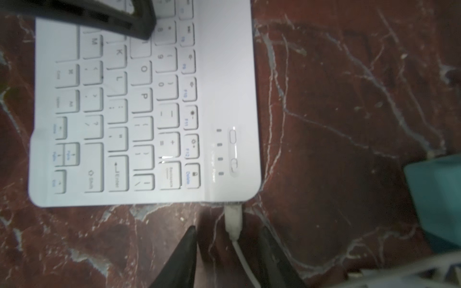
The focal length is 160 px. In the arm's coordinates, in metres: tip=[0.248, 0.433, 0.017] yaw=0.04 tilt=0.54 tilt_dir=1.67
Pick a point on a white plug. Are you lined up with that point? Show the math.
White plug: at (233, 216)
Going straight down, the gripper lands at: (227, 232)
Gap right in the picture ≈ 0.003 m
Gap up in the picture ≈ 0.009 m
Picture right, in the arm's axes = (cos(yaw), sin(yaw)) = (cos(0.04), sin(0.04)) = (0.999, 0.040)
Picture up, in the arm's axes = (-sin(yaw), cos(yaw)) = (-0.040, 0.999)
Move = gap right * picture right + gap up * picture up = 0.003 * (0.999, 0.040) + 0.009 * (-0.040, 0.999) = (0.003, 0.009) m
Goal = tip + move = (0.248, 0.433) + (0.003, 0.009) = (0.251, 0.442) m
Distance to move = sqrt(0.003^2 + 0.009^2) = 0.009 m
Lined up (within 0.02 m)? 0.009 < 0.02, so yes
